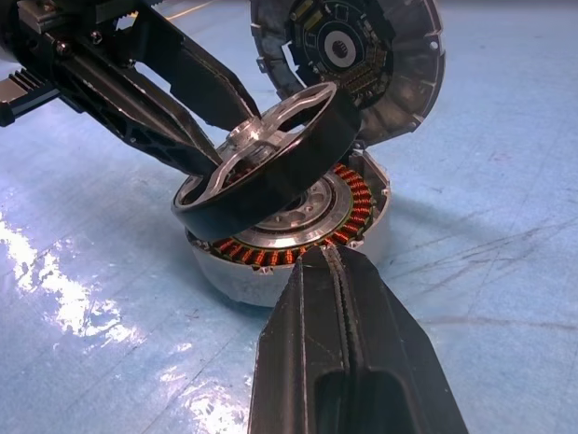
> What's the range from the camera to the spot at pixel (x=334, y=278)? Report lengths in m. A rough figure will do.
Approximately 0.08 m.
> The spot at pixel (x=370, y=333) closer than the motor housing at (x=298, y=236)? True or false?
True.
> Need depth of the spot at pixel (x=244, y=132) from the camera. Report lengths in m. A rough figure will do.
Approximately 0.16 m.
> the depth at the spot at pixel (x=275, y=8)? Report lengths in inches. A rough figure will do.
Approximately 6 in.
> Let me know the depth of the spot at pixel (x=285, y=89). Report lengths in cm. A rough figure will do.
Approximately 19 cm.
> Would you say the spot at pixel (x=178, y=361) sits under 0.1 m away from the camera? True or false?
False.
